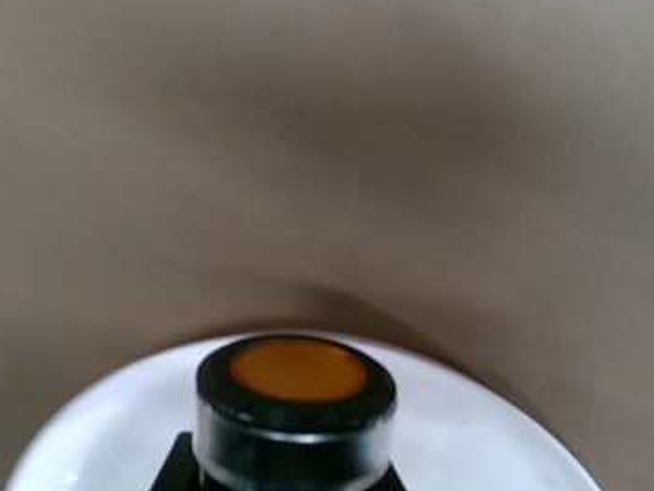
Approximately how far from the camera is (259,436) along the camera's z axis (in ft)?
0.384

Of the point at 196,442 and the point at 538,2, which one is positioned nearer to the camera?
the point at 196,442

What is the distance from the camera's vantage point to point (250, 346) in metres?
0.142

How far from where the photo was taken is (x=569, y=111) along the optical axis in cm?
16.9

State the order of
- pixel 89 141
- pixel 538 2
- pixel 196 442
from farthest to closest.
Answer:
1. pixel 89 141
2. pixel 538 2
3. pixel 196 442

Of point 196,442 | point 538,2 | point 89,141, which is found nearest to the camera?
point 196,442

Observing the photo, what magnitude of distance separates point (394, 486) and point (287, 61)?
0.327 feet

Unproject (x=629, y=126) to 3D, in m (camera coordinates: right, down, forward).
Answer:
(0.072, -0.028, 0.168)

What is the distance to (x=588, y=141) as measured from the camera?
170mm

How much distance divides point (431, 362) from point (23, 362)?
119mm

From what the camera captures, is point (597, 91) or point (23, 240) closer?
point (597, 91)

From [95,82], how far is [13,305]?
7.0 cm

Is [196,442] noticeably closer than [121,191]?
Yes

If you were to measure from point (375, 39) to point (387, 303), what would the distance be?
0.068 meters

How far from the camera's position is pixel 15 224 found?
19.5 centimetres

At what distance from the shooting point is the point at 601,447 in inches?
7.75

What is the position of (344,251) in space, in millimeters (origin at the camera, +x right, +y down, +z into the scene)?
(5, 2, 187)

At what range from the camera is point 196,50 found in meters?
0.174

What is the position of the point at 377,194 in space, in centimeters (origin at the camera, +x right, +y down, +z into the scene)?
(1.3, -1.3, 18.1)

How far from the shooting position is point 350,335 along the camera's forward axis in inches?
7.64

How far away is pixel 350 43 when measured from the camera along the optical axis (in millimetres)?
169

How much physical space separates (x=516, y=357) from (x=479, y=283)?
0.023 meters

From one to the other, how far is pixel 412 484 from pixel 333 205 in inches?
3.11
